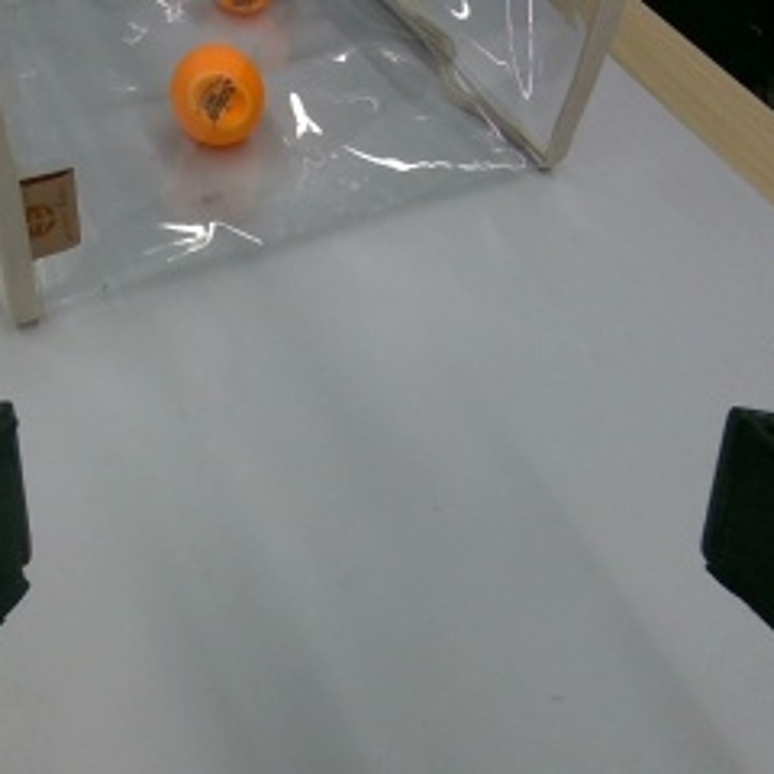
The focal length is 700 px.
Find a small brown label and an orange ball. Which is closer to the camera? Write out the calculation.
Small brown label: pixel (46, 188), depth ≈ 21.1 cm
Orange ball: pixel (217, 82), depth ≈ 28.7 cm
Compare the depths: 21.1 < 28.7
Answer: small brown label
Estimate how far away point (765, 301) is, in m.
0.298
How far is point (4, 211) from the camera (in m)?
0.206
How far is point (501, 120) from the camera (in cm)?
33.4
